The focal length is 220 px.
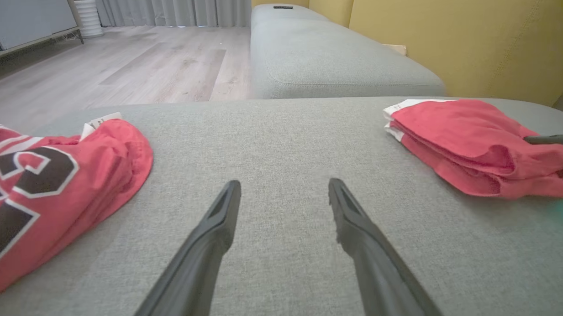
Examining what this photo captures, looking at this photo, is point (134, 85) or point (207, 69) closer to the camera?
point (134, 85)

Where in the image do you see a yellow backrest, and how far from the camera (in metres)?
(471, 38), 0.625 metres

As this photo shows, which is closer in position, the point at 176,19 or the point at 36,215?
the point at 36,215

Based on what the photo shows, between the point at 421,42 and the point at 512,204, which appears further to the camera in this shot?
the point at 421,42

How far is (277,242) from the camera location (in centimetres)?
16.9

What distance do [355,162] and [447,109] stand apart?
11.9 cm

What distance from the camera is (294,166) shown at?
0.236m

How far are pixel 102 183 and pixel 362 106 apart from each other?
0.356 meters

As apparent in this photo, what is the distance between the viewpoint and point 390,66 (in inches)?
26.20

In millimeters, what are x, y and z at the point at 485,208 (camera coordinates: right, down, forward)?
(191, 48, 199)

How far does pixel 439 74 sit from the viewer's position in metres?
0.741

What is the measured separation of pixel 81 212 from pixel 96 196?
0.050 ft

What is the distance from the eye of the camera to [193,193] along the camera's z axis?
20.4 cm

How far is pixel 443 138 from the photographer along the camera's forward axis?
0.214m

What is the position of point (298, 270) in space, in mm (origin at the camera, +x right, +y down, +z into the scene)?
(12, 80, 154)

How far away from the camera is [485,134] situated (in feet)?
0.659

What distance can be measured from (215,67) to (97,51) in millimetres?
1259

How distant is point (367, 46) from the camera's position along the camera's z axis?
825mm

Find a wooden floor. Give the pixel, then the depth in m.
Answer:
(151, 65), 1.730 m
